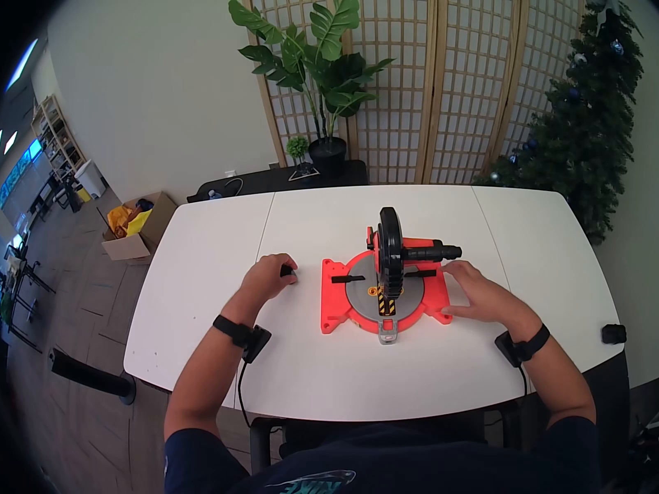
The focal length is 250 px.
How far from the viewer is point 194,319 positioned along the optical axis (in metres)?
0.526

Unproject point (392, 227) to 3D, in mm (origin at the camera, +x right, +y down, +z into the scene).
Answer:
(86, -26, 338)

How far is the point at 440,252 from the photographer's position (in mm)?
297

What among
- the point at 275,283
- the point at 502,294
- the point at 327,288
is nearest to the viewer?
the point at 502,294

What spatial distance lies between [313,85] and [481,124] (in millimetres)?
878

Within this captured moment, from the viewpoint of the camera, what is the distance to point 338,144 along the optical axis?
43.66 inches

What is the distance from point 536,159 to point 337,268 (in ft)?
3.117

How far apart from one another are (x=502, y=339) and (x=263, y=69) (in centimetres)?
105.0

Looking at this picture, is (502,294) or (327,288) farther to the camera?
(327,288)

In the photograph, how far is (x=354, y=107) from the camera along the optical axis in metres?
1.043

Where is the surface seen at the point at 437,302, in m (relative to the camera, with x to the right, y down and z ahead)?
(0.203, 0.106, 0.441)

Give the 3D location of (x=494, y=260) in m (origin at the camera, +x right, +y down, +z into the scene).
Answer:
(0.394, 0.031, 0.512)

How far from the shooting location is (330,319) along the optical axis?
46.2 centimetres

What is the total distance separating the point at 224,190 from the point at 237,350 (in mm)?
1112

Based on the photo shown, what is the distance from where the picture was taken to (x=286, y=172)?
1.369 m

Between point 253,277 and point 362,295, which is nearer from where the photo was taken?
point 253,277

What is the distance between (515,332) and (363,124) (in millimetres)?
1131

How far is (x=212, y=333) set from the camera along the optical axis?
0.348m

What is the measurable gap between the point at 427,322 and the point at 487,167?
1.212 m

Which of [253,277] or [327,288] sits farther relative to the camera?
[327,288]

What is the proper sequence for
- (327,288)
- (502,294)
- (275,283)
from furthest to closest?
(327,288) > (275,283) > (502,294)

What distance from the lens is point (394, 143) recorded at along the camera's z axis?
119.8 cm

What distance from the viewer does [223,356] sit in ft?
1.103
